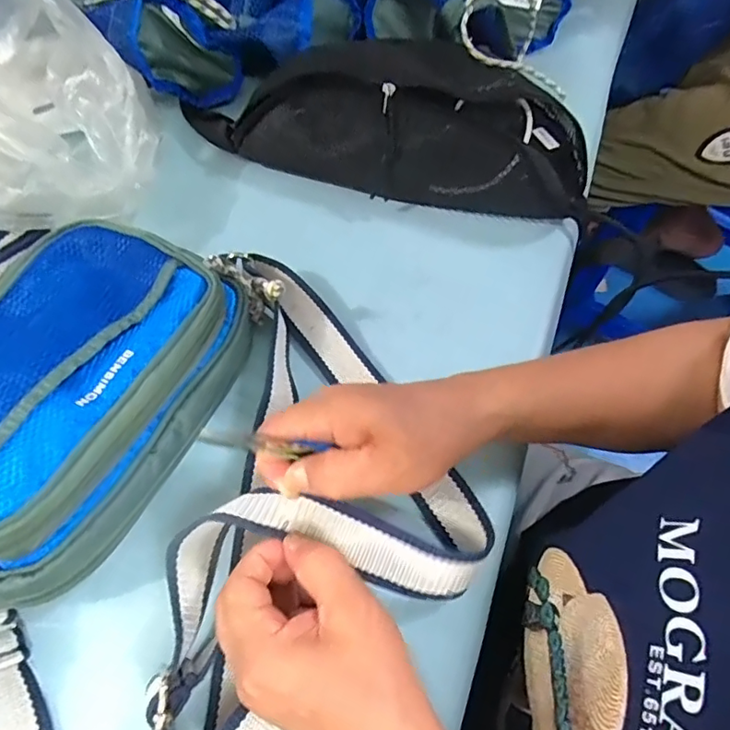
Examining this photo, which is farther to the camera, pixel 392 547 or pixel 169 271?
pixel 169 271

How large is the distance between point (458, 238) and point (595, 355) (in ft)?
0.53

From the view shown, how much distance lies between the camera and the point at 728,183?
708 mm

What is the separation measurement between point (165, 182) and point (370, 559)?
354 mm

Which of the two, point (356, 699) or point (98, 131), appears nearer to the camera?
point (356, 699)

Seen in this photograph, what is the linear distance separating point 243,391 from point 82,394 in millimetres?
103

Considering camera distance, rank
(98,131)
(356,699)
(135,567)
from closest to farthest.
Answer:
(356,699) < (135,567) < (98,131)

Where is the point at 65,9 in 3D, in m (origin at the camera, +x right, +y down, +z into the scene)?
(-0.215, -0.256, 0.395)

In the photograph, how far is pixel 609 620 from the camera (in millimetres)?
245

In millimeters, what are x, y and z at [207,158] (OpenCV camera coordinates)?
(-136, -179, 476)

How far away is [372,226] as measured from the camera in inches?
17.40

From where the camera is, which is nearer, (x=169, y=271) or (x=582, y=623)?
(x=582, y=623)

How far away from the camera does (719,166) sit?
0.69 meters

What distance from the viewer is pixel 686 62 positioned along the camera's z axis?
2.637ft

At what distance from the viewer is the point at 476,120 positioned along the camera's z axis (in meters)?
0.42

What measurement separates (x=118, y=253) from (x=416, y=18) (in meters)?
0.36

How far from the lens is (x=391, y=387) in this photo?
0.27 meters

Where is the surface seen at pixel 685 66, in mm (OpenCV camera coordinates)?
(473, -440, 810)

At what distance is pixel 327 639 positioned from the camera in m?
0.23

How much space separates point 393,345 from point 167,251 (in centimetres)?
16.1

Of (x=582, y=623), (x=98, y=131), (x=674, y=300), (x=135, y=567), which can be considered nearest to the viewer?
(x=582, y=623)

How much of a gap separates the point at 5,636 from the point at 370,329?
0.904 ft

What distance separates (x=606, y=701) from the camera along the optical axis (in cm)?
22.8
